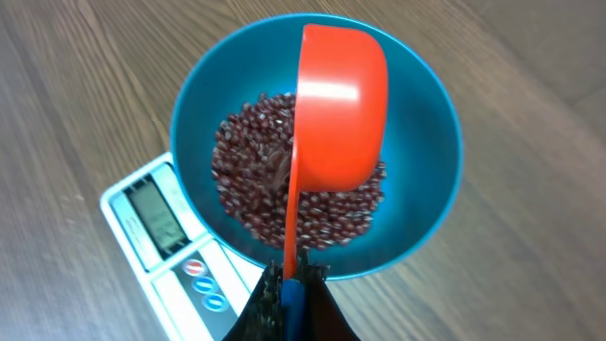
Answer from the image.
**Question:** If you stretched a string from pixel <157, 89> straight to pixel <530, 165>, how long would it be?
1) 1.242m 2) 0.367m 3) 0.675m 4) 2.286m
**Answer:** 2) 0.367m

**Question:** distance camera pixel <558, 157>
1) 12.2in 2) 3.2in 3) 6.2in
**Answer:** 1) 12.2in

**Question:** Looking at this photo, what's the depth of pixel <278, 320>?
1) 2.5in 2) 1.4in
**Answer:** 1) 2.5in

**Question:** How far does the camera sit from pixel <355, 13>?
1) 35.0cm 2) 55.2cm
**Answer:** 1) 35.0cm

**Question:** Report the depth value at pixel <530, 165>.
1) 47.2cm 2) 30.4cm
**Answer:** 2) 30.4cm

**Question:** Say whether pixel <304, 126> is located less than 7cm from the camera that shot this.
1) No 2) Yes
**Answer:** 1) No

